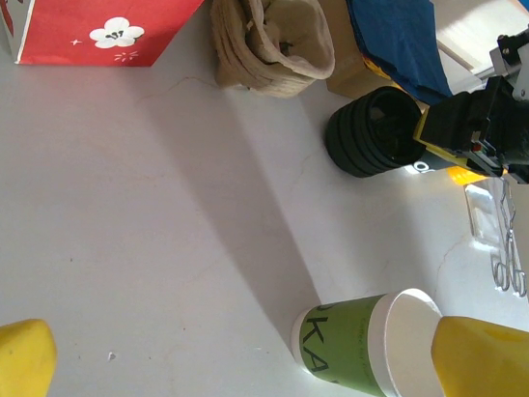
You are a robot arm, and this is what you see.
<question>You're looking through the wrist camera. How would you move to aim straight at the green paper cup (cm)? Number only. Positive means left and down.</question>
<answer>(-9.2, +14.2)</answer>
<question>Compute the distance between the fingertips and the red bag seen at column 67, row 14. Measure in cm. Number only.</question>
<answer>22.6</answer>
<question>How far should the end effector advance along its axis to be level with the green paper cup (cm)? Number only.</question>
<answer>13.1</answer>
